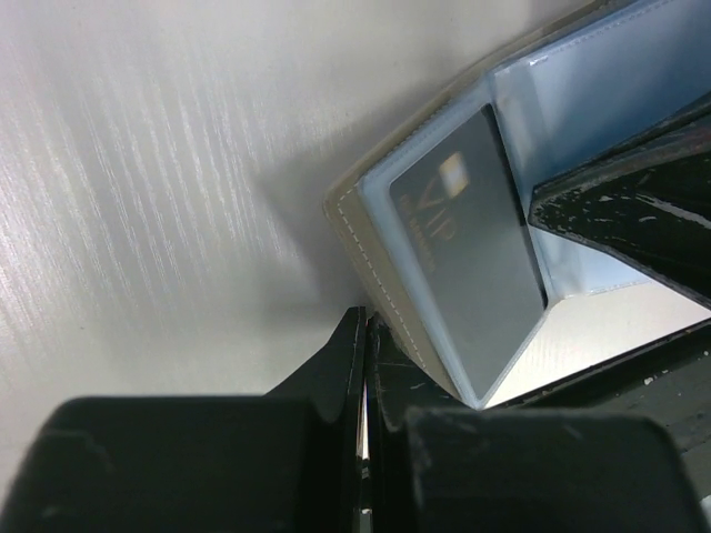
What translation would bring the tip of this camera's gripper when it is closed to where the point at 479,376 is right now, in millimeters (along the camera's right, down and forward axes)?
(40, 19, 2)

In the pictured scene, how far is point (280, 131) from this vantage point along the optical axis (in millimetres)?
123

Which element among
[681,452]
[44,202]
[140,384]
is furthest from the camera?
[681,452]

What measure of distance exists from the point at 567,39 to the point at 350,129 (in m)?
0.07

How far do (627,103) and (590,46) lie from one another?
2.3 centimetres

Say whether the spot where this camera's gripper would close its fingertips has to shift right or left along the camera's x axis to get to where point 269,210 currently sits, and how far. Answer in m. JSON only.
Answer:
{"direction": "left", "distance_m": 0.028}

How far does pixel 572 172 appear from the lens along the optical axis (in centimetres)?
13.9

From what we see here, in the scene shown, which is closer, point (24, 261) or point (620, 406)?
point (24, 261)

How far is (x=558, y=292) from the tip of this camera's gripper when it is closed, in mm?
83

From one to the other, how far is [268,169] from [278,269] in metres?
0.03

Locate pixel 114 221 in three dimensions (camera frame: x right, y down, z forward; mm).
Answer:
(-65, -12, 114)

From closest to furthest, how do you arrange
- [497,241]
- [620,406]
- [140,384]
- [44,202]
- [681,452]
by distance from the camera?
[44,202] < [140,384] < [497,241] < [620,406] < [681,452]

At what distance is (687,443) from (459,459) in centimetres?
30.6

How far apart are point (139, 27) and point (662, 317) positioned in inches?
9.93

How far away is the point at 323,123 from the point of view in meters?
0.13

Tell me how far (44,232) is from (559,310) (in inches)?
7.37

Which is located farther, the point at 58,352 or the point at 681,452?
the point at 681,452

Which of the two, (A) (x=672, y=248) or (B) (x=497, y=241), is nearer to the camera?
(A) (x=672, y=248)

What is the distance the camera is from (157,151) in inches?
4.45

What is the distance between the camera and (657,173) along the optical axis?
113 mm

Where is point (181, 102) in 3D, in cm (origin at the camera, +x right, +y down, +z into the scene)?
(-4.7, -4.3, 11.2)

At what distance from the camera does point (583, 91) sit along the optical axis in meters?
0.14

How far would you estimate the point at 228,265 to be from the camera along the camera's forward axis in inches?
5.07

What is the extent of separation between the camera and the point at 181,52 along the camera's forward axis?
108 mm

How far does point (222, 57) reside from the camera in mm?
112

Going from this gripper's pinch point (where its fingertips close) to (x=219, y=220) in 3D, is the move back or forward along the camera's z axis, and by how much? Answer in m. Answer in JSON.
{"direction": "back", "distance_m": 0.025}

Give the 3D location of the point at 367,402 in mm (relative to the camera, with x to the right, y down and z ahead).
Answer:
(1, 25, 79)
